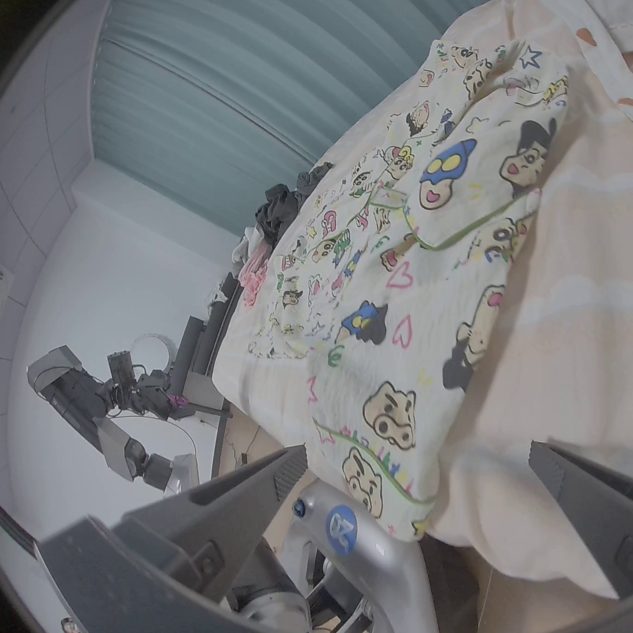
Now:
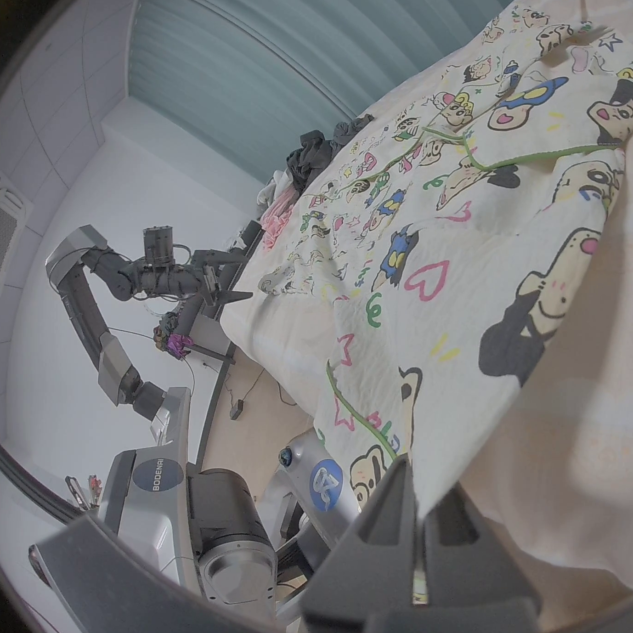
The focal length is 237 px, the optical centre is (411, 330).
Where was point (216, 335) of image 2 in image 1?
[210, 391]
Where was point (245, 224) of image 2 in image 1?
[223, 277]
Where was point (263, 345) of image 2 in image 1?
[260, 410]
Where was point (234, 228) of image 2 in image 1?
[213, 282]
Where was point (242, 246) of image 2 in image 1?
[223, 299]
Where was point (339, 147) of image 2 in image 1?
[303, 198]
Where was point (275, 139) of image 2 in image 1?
[242, 191]
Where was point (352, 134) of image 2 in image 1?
[314, 184]
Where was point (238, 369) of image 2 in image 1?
[236, 423]
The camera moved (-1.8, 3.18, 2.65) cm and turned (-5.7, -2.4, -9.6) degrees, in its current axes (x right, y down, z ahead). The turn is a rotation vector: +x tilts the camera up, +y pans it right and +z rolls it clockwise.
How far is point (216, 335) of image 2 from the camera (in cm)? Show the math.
Same point in image 1: (210, 391)
Lens distortion: too large to triangulate
Depth by eye ≈ 218.3 cm
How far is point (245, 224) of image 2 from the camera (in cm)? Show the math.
Same point in image 1: (223, 277)
Lens distortion: too large to triangulate
Depth by eye ≈ 222.9 cm
